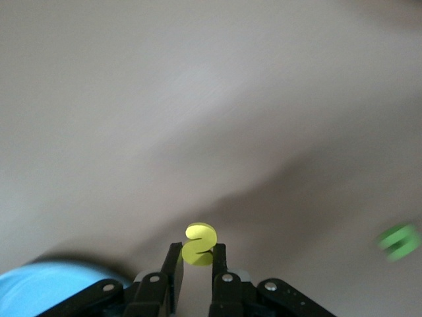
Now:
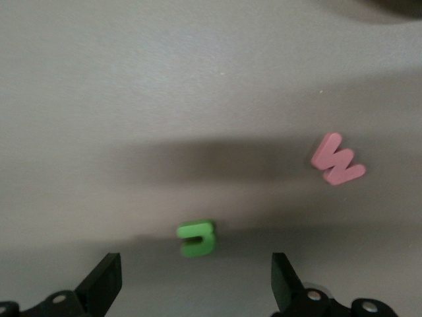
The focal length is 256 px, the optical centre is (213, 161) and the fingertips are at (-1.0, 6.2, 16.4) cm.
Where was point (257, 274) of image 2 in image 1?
out of view
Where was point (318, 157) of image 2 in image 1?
out of view
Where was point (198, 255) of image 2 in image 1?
[403, 255]
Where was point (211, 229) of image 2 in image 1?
[411, 229]
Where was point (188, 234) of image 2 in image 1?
[393, 241]
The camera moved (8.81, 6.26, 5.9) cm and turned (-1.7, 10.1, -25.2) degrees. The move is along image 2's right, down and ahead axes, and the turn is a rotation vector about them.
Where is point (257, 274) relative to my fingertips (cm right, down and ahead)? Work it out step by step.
In image 1: out of view, so can't triangulate
Estimated depth ~ 18.8 cm
Right of the camera = (x - centre x) * depth / focal length = (257 - 213) * 18.8 / 256 = 3.2 cm
Down from the camera = (y - centre y) * depth / focal length = (274 - 161) * 18.8 / 256 = 8.3 cm
Offset = (right, down, depth) - fingertips = (3.2, 8.3, 18.8) - (-1.0, 6.2, 16.4) = (4.2, 2.1, 2.4) cm
Would closing now pinch that exact spot? no
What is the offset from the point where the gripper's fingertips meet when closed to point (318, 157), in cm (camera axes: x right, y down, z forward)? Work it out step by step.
In image 1: out of view, so can't triangulate
Estimated depth ~ 16.6 cm
Right of the camera = (x - centre x) * depth / focal length = (318 - 213) * 16.6 / 256 = 6.8 cm
Down from the camera = (y - centre y) * depth / focal length = (157 - 161) * 16.6 / 256 = -0.3 cm
Offset = (right, down, depth) - fingertips = (6.8, -0.3, 16.6) - (-1.0, 6.2, 16.4) = (7.8, -6.5, 0.2) cm
Would closing now pinch that exact spot? no
